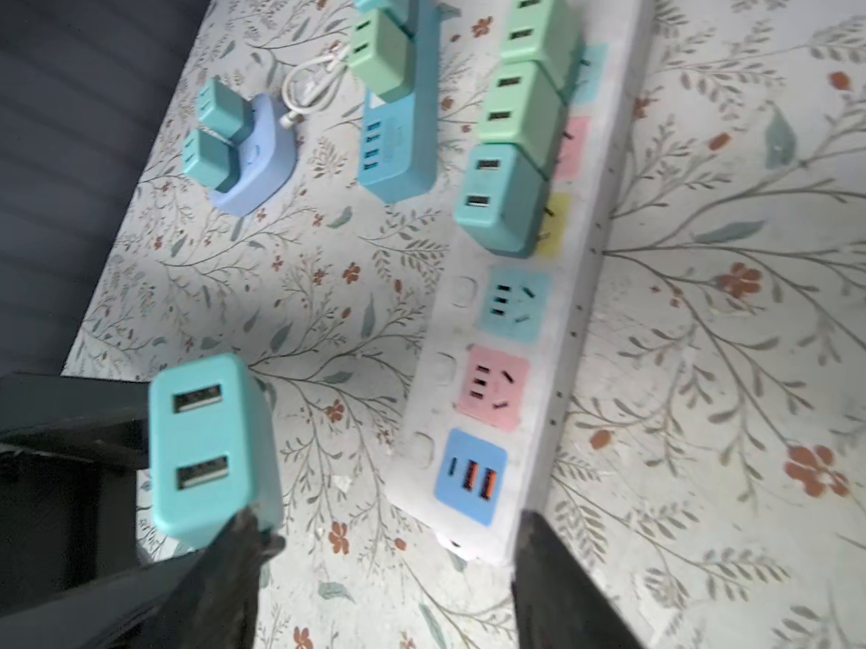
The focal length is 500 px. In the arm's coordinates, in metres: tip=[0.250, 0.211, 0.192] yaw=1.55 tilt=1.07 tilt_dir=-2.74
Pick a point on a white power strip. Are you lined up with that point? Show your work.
White power strip: at (498, 295)
Where the gripper would land if lowered straight down: (622, 523)
Error right in the image ~ -0.034 m
Error up in the image ~ 0.102 m
Image right, in the arm's axes = (cos(yaw), sin(yaw)) = (cos(1.55), sin(1.55)) = (0.021, 1.000)
Image up, in the arm's axes = (-sin(yaw), cos(yaw)) = (-1.000, 0.021)
Move = error right * image right + error up * image up = -0.034 * (0.021, 1.000) + 0.102 * (-1.000, 0.021) = (-0.103, -0.032) m
Target = tip + move = (0.250, 0.211) + (-0.103, -0.032) = (0.147, 0.179) m
Length of the move = sqrt((-0.103)**2 + (-0.032)**2) = 0.108 m
Lined up (within 0.02 m)? 0.108 >= 0.02, so no
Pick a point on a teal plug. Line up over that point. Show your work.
Teal plug: at (223, 112)
Where the gripper would land if lowered straight down: (622, 523)
Error right in the image ~ -0.262 m
Error up in the image ~ 0.317 m
Image right, in the arm's axes = (cos(yaw), sin(yaw)) = (cos(1.55), sin(1.55)) = (0.021, 1.000)
Image up, in the arm's axes = (-sin(yaw), cos(yaw)) = (-1.000, 0.021)
Move = error right * image right + error up * image up = -0.262 * (0.021, 1.000) + 0.317 * (-1.000, 0.021) = (-0.323, -0.255) m
Target = tip + move = (0.250, 0.211) + (-0.323, -0.255) = (-0.073, -0.044) m
Length of the move = sqrt((-0.323)**2 + (-0.255)**2) = 0.412 m
Lined up to begin with (within 0.02 m)? 0.412 >= 0.02, so no
